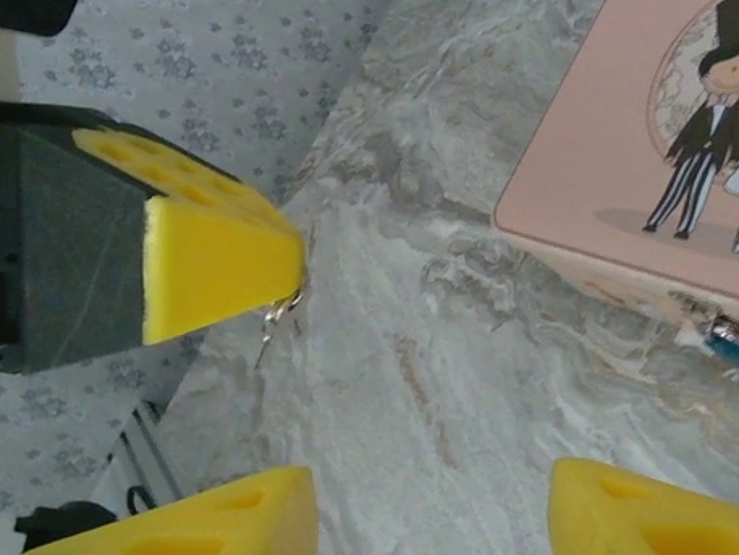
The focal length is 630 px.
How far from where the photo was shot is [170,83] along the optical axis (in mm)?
721

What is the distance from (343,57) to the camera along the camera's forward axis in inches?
32.06

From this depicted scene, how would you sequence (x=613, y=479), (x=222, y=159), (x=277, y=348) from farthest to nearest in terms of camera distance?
(x=222, y=159) > (x=277, y=348) > (x=613, y=479)

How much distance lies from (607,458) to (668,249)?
0.419 feet

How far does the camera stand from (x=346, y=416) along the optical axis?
1.601 ft

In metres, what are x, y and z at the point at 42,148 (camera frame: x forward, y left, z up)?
(0.140, 0.069, 0.028)

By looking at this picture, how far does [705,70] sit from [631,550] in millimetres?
260

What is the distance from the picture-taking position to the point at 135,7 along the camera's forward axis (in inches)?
26.97

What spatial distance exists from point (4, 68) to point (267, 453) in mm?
445

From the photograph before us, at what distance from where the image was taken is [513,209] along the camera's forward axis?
31.9 cm

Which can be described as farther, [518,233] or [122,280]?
[518,233]

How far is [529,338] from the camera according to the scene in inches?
15.18

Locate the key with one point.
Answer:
(272, 321)

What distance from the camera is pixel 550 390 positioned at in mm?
359

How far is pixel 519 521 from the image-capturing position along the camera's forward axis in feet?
1.115

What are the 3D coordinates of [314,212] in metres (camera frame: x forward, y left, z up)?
(0.667, 0.056, 0.068)

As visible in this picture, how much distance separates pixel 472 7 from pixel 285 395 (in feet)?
1.345

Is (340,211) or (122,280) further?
(340,211)
